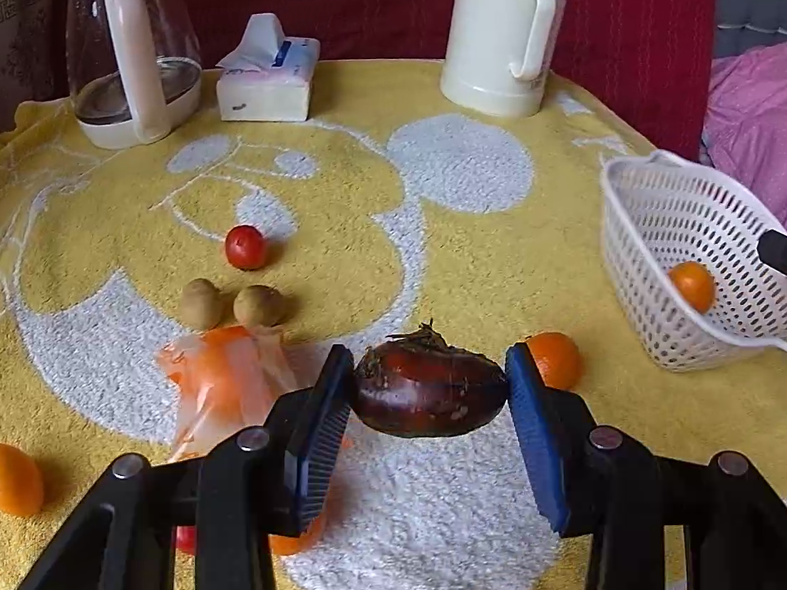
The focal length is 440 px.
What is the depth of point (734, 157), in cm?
110.6
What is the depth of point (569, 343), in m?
0.21
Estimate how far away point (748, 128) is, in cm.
105.3
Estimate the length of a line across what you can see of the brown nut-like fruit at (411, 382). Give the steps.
Physical span ~ 3.4 cm
Edges: (366, 354), (481, 425)
Apparent span = sqrt((481 - 366)**2 + (425 - 354)**2) = 135 px
